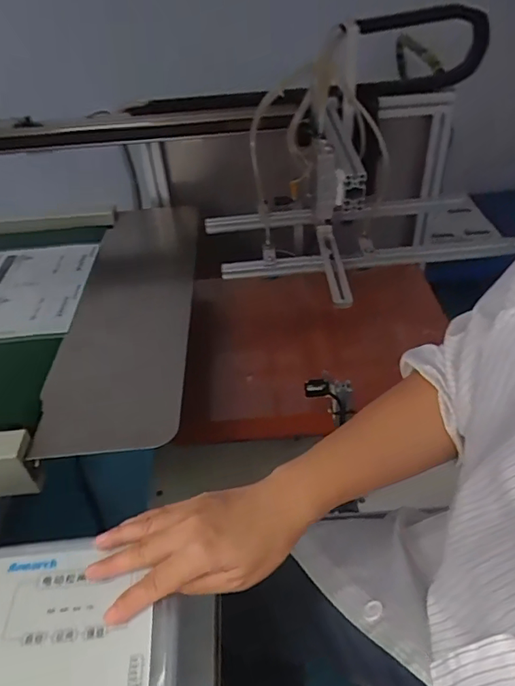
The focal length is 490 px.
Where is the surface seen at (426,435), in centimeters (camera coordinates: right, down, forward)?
(14.6, 7.9, 42.5)

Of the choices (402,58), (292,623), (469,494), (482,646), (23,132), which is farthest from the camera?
(402,58)

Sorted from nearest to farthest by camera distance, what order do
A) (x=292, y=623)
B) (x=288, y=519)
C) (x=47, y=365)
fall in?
(x=288, y=519) → (x=292, y=623) → (x=47, y=365)

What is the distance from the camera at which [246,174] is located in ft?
3.674

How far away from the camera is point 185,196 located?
1184mm

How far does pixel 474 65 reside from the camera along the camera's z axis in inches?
38.43

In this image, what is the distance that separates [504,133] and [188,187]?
2.368 ft

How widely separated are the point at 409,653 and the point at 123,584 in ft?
0.750

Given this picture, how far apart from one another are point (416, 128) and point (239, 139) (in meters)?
0.374

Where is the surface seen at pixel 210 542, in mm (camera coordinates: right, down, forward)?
(-34, 145, 363)

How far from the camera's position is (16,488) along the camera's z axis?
610 millimetres

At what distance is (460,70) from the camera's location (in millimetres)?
978

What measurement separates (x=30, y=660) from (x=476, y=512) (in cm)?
32.7

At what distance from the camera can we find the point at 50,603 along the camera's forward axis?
15.26 inches

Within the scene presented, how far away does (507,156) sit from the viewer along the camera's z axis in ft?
3.638

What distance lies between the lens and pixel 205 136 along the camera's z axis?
100.2 centimetres

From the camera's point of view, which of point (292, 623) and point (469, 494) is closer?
point (469, 494)

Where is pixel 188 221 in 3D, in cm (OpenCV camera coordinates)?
(-16.4, -28.8, 115.4)

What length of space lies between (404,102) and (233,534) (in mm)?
945

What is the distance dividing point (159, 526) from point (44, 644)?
0.112 meters

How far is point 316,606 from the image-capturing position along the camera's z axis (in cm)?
59.2

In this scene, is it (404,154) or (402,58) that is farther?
(402,58)

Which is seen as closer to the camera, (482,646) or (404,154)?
(482,646)
